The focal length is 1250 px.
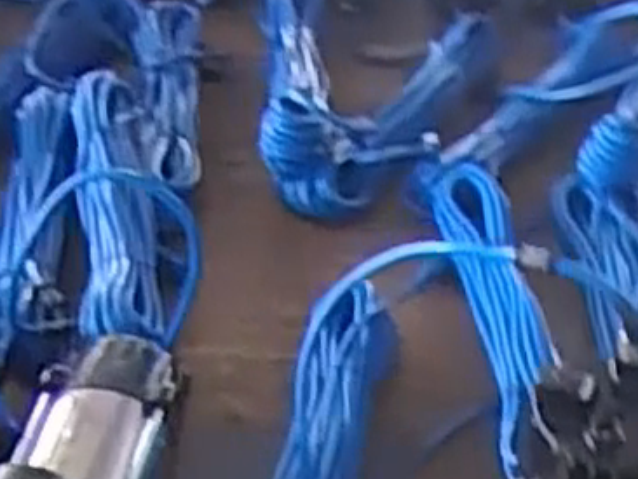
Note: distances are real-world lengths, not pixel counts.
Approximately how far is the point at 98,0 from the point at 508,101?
0.419 metres

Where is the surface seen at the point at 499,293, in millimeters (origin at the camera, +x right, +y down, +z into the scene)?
(139, 41, 961)

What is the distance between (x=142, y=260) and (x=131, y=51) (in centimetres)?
39.0

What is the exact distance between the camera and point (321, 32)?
1323 mm

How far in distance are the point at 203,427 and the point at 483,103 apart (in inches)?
18.76

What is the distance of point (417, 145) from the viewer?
44.08 inches

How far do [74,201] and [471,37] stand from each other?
47.5 cm

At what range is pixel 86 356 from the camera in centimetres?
88.9

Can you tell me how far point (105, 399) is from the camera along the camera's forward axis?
837 millimetres

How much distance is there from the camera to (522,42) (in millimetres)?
1366

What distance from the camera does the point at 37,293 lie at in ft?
3.159

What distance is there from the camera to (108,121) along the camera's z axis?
3.783ft

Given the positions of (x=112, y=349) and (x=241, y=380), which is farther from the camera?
(x=241, y=380)

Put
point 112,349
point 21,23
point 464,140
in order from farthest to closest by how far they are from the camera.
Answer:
point 21,23 → point 464,140 → point 112,349

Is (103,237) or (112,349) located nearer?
(112,349)

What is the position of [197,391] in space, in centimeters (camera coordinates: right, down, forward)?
(-9.2, 11.6, 96.7)

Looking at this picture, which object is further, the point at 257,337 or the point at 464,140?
the point at 464,140

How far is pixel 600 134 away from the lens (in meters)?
1.072

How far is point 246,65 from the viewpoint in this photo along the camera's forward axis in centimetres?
126.7

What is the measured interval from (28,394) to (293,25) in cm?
56.0

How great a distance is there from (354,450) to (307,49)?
473 mm

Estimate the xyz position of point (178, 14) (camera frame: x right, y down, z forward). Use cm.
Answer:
(-14.3, -23.2, 135.4)

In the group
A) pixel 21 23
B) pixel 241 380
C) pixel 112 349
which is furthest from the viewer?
pixel 21 23
